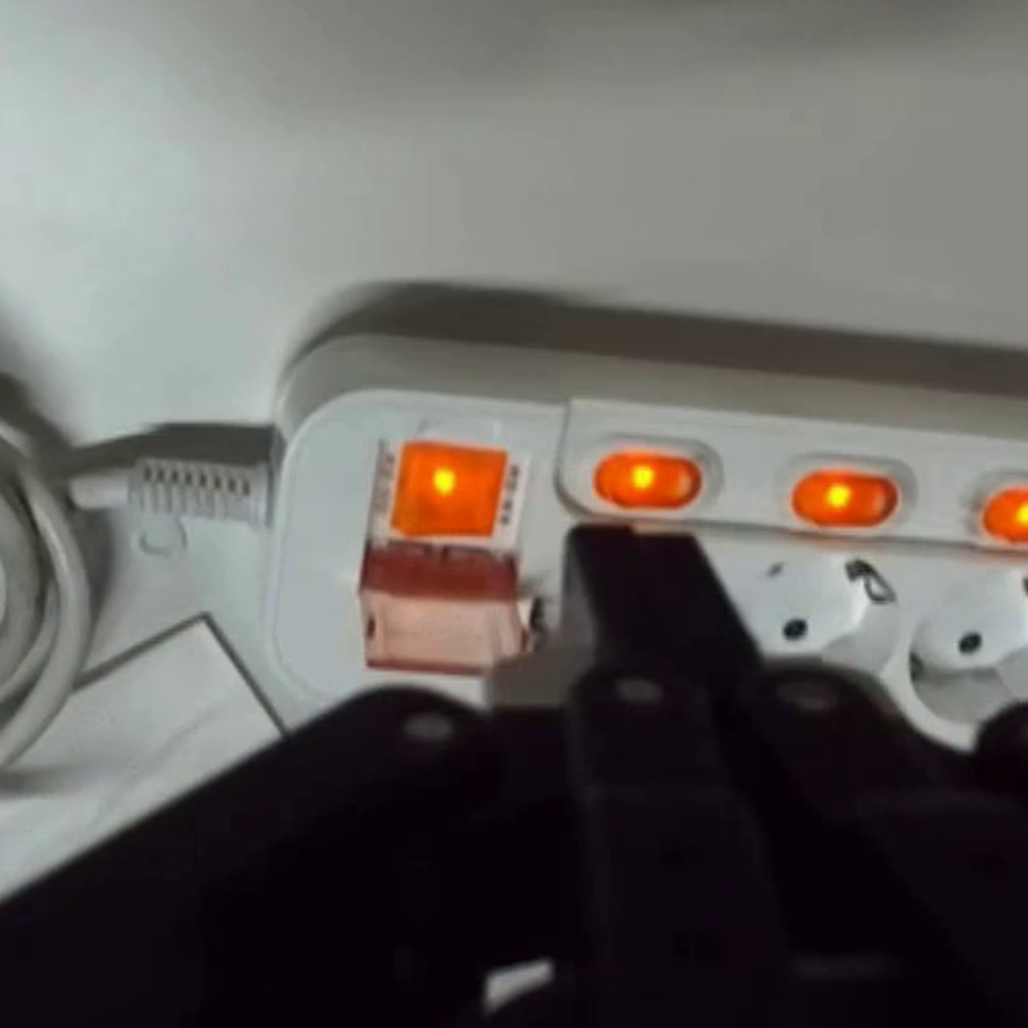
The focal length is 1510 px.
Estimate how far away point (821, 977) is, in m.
0.10
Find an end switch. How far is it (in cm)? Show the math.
Position in the image: (451, 486)
Endpoints: (392, 486), (505, 498)
Size in the image = √((505 − 392)² + (498 − 486)²) = 114 px
Real size ≈ 2.3 cm
Distance from the camera = focal length × real size / size in the image = 1510 × 2.3 / 114 = 30.5 cm
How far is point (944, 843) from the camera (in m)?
0.10
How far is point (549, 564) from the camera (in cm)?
31.3
